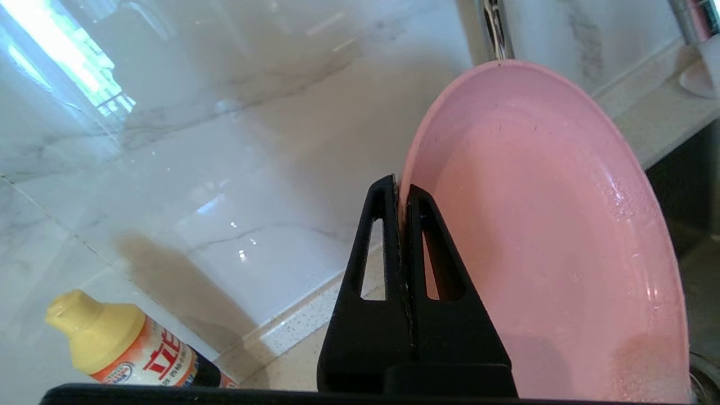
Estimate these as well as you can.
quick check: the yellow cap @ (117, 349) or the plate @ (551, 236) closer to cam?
the plate
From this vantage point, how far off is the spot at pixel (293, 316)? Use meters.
0.456 m
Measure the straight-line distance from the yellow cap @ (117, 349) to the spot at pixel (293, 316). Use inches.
8.6 in
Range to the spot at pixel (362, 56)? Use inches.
14.8 in
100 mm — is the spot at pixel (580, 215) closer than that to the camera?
nope
